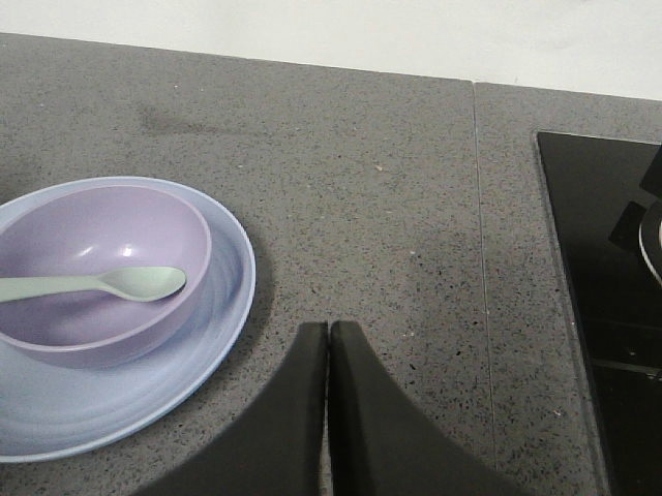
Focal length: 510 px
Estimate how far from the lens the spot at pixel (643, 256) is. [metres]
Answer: 0.397m
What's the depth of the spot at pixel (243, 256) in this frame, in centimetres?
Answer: 35.6cm
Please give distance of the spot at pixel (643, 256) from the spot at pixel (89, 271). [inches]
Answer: 16.1in
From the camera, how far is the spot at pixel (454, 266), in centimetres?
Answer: 39.0cm
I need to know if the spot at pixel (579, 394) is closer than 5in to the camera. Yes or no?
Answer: no
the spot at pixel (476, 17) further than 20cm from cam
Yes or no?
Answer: yes
